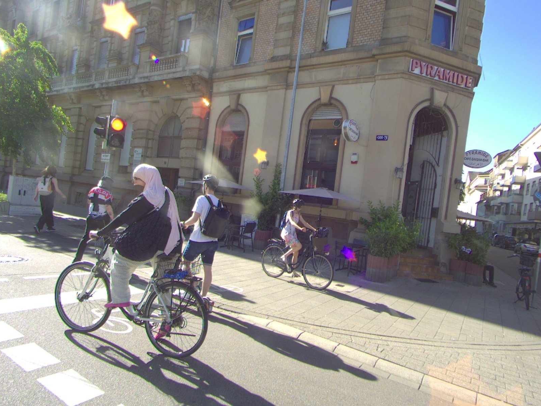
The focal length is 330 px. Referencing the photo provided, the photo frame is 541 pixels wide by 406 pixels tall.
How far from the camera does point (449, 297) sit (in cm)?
742

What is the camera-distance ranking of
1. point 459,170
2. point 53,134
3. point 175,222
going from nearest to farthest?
point 175,222
point 459,170
point 53,134

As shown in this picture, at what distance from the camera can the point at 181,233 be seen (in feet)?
11.1

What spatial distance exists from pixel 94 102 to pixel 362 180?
16.4 m

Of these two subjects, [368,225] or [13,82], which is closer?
[368,225]

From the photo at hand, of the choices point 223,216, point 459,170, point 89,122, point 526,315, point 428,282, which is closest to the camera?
point 223,216

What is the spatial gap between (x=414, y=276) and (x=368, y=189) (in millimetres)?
2754

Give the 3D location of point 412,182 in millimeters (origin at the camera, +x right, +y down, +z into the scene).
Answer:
(5066, -716, 11656)

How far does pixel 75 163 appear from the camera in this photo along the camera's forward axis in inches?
801

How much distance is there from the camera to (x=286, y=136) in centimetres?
1193

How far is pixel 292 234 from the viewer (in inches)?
289

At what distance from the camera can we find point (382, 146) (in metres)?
9.76

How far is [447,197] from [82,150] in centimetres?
1944

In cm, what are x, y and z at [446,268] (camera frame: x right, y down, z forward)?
(542, 195, 991)

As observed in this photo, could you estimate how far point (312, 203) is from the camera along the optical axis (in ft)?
36.9

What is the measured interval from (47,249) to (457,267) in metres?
10.9

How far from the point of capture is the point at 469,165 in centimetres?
1125

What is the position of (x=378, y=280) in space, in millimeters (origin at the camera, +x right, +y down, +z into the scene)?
(2639, 1833, 7948)

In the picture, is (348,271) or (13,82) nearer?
(348,271)

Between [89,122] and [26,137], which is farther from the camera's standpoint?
[89,122]

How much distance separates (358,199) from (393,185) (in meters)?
1.11

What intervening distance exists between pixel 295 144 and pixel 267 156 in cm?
118

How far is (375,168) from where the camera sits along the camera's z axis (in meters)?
9.84
